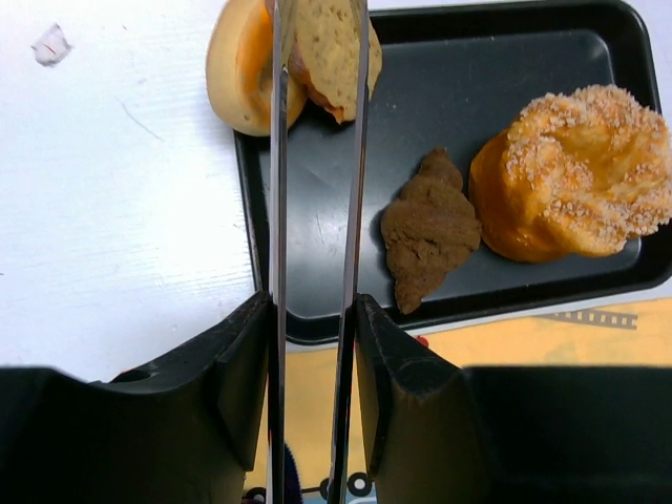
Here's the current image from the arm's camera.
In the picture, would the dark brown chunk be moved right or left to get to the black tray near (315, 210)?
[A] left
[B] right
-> A
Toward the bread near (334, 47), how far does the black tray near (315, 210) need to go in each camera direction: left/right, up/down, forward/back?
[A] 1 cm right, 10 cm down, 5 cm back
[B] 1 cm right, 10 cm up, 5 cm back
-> B
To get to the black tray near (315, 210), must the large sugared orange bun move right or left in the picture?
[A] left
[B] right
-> A
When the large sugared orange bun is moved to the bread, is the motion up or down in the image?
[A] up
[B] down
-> A
